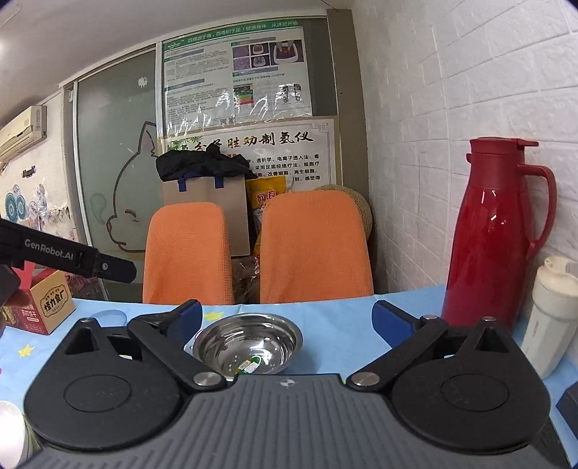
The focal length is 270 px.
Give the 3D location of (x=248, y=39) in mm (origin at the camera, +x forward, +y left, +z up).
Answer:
(1119, 209, 1014)

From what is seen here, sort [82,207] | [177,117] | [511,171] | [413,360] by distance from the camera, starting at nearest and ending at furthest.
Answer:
[413,360] < [511,171] < [177,117] < [82,207]

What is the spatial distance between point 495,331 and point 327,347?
32.5 centimetres

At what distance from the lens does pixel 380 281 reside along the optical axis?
118.0 cm

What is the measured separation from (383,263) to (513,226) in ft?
2.954

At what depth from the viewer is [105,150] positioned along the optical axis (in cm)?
134.0

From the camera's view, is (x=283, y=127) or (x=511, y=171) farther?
(x=283, y=127)

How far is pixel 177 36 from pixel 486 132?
1.529m

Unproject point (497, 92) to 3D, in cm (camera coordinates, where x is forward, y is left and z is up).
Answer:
(30.8, -35.9, 24.5)

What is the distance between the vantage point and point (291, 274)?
909 mm

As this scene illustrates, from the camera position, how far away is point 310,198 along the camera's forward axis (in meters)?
0.931

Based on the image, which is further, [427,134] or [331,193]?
[331,193]

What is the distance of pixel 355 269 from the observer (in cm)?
89.3

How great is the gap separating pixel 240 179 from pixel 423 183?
2.520ft

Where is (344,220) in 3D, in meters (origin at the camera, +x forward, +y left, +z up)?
(0.916, -0.193, 0.049)

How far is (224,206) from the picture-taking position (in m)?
1.176

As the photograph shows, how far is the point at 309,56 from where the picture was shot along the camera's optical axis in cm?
113.9

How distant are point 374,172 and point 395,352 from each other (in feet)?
3.993

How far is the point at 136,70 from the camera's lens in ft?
3.894

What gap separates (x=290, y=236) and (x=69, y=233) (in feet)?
5.670

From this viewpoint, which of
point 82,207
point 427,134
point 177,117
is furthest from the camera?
point 82,207

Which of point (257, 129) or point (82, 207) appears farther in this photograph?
point (82, 207)

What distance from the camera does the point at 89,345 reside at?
6.6 cm
